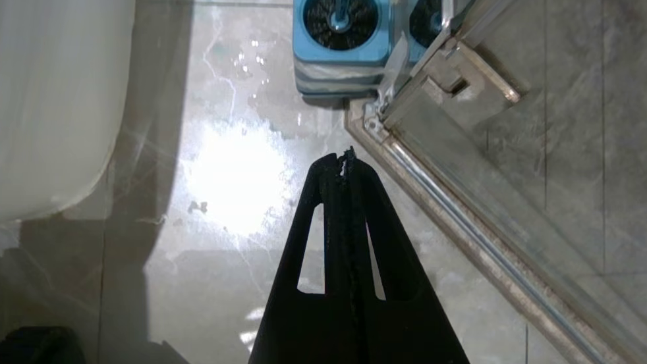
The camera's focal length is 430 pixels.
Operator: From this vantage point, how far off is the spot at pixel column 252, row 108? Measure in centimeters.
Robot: I'd say 58.8 centimeters.
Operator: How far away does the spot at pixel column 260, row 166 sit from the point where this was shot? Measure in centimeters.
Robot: It's 58.2 centimeters away.
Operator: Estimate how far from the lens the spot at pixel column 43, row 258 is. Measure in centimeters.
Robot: It's about 55.8 centimeters away.
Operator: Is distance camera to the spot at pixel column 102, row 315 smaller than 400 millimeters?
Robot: no
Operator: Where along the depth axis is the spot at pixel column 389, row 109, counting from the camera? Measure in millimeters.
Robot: About 516 millimeters from the camera.
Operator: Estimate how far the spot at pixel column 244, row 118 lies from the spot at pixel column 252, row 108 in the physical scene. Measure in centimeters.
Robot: Straight line: 1.8 centimeters.
